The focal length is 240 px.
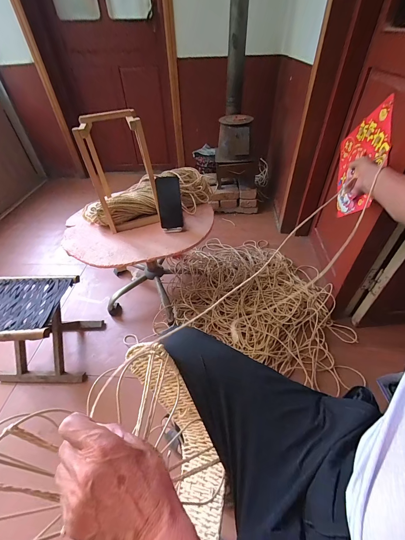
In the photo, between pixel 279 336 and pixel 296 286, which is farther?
pixel 296 286

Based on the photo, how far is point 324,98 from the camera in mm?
842

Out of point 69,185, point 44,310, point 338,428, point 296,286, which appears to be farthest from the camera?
point 69,185

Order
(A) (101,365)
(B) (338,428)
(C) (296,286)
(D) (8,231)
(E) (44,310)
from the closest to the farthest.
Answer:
1. (B) (338,428)
2. (E) (44,310)
3. (A) (101,365)
4. (C) (296,286)
5. (D) (8,231)

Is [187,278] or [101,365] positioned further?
[187,278]

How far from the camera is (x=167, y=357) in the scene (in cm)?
42.2

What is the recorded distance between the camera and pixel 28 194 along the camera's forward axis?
1.843 metres

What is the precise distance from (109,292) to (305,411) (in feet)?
3.281

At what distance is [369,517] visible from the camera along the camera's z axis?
0.241 metres

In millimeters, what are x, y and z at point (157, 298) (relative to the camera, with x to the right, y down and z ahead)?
(-205, 131, 1116)

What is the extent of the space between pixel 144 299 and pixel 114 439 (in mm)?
889

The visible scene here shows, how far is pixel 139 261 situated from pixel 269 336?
56.4 cm

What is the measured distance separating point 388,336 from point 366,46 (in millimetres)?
969

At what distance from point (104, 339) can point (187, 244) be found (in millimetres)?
562

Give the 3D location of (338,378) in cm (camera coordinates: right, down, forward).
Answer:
(47.3, 37.8, 84.6)

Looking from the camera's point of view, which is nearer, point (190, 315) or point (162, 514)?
point (162, 514)

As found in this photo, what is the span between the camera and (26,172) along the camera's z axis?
183.4cm

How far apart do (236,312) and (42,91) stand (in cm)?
186.7

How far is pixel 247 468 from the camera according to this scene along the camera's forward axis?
361 mm

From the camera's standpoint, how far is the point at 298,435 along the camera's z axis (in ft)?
1.262

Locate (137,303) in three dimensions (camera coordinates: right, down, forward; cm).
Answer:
(-29.6, 15.2, 111.1)

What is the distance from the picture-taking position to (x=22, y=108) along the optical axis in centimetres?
167.5

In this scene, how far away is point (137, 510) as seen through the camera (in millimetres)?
228
